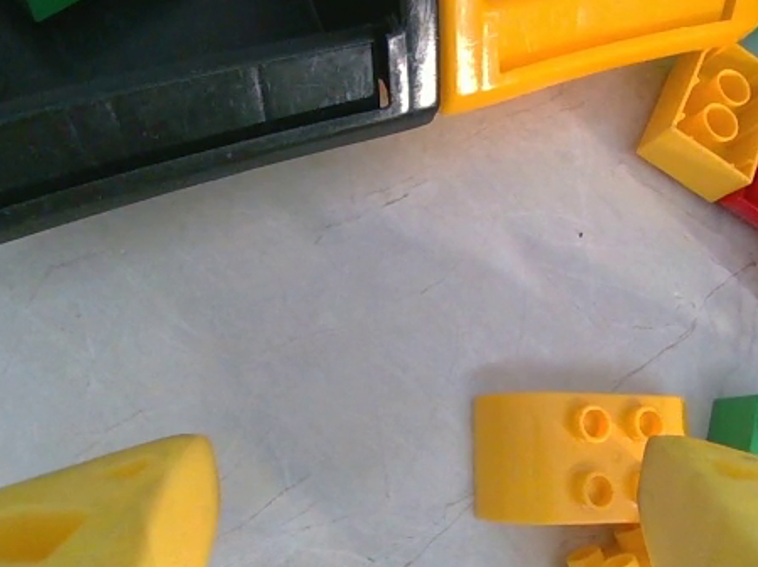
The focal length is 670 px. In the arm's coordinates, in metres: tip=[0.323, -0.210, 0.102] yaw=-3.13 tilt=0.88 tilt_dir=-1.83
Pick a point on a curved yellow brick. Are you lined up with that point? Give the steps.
Curved yellow brick: pixel (568, 453)
Going straight down, the gripper lands at: (328, 483)
Error right in the image ≈ 0.056 m
Error up in the image ≈ 0.006 m
Image right, in the arm's axes = (cos(yaw), sin(yaw)) = (cos(-3.13), sin(-3.13)) = (-1.000, -0.012)
Image up, in the arm's axes = (-sin(yaw), cos(yaw)) = (0.012, -1.000)
Move = error right · image right + error up · image up = 0.056 · (-1.000, -0.012) + 0.006 · (0.012, -1.000) = (-0.056, -0.007) m
Goal = tip + move = (0.323, -0.210) + (-0.056, -0.007) = (0.267, -0.217) m
Distance to move = √((-0.056)² + (-0.007)²) = 0.056 m
Lined up (within 0.02 m)? 0.056 ≥ 0.02, so no
